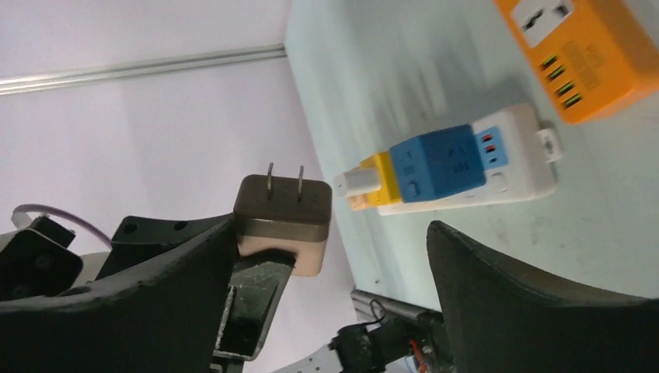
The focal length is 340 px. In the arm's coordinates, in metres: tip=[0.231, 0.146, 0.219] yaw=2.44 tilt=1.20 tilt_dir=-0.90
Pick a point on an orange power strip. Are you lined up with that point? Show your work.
Orange power strip: pixel (589, 48)
Going straight down, the gripper lands at: (330, 227)
Offset right in the picture ≈ -0.039 m (as if seen from straight overhead; perspective puts the point's pixel right of the landing spot)
Offset up in the picture ≈ 0.043 m
Picture right, in the arm's axes = (cos(yaw), sin(yaw)) = (cos(2.44), sin(2.44)) = (-0.764, 0.645)
Picture up, in the arm's axes = (-sin(yaw), cos(yaw)) = (-0.645, -0.764)
Move = offset right * picture right + offset up * picture up = -0.039 * (-0.764, 0.645) + 0.043 * (-0.645, -0.764) = (0.002, -0.058) m
Target = tip + move = (0.231, 0.146) + (0.002, -0.058) = (0.233, 0.088) m
Length of the move = sqrt(0.002^2 + (-0.058)^2) = 0.058 m
Lined up (within 0.02 m)? 0.058 >= 0.02, so no
